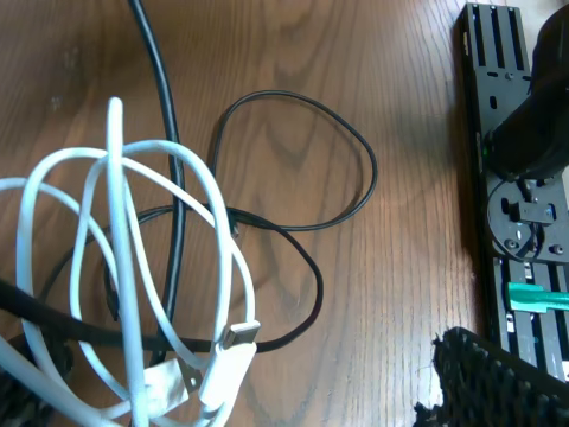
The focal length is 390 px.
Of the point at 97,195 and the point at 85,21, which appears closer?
the point at 97,195

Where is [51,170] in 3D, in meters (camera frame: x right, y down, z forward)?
(-0.227, -0.042, 0.357)

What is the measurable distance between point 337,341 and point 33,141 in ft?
1.14

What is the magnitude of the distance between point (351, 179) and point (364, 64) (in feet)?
0.48

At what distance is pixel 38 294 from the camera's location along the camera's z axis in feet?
1.03

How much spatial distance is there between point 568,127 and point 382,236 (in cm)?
15.6

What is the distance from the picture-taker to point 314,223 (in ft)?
1.18

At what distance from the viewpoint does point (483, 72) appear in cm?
40.8

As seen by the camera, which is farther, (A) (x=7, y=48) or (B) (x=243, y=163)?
(A) (x=7, y=48)

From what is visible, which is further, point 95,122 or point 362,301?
point 95,122

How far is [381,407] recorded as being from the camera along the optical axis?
0.30m

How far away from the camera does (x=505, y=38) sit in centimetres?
43.7

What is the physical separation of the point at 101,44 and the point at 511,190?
17.64 inches

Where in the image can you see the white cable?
[115, 237]

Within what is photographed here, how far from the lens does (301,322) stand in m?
0.32

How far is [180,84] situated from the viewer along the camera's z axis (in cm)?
40.7

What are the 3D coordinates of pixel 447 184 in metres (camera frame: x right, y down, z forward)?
(0.157, -0.028, 0.386)

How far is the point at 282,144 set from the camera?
388mm
